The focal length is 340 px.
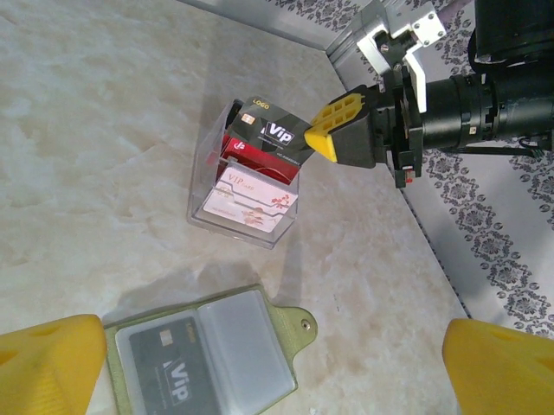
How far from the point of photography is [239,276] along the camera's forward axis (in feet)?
1.127

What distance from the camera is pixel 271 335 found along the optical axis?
0.325 meters

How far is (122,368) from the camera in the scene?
24.3 cm

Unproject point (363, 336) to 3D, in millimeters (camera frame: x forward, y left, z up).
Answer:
(415, -112, -155)

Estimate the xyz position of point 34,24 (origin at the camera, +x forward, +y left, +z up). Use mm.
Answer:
(328, 231, 181)

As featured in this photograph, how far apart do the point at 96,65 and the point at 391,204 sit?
50.4 centimetres

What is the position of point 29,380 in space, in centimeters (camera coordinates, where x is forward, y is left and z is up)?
(6.8, 4.8, -3.4)

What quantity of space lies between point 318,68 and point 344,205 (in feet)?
1.088

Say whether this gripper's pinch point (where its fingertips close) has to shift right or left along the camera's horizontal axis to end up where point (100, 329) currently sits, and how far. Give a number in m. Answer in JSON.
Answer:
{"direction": "left", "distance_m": 0.049}

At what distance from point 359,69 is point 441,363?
0.623 meters

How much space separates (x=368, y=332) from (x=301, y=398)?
13.9 centimetres

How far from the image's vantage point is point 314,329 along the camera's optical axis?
33.2 cm

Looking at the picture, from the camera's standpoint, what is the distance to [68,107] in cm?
31.0

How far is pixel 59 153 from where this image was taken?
28.6cm

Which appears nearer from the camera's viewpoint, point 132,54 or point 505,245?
point 132,54

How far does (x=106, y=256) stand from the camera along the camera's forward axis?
0.896 feet

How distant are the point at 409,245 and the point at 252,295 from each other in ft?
1.200

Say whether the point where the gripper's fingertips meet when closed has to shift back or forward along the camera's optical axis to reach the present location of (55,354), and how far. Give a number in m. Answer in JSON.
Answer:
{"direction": "back", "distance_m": 0.019}

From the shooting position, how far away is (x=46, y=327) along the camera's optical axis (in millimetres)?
83

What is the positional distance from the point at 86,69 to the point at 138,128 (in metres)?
0.077

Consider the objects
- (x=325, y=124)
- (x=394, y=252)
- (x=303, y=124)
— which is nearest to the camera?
(x=325, y=124)

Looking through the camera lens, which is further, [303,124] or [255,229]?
[255,229]

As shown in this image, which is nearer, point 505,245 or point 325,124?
point 325,124

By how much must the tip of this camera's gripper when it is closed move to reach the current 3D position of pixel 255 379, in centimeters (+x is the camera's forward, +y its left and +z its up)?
(19.9, 1.4, -11.2)

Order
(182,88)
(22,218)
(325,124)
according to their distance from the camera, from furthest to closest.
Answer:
(182,88)
(325,124)
(22,218)

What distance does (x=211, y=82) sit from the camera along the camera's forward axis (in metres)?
0.457

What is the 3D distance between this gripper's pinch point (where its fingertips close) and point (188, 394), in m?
0.202
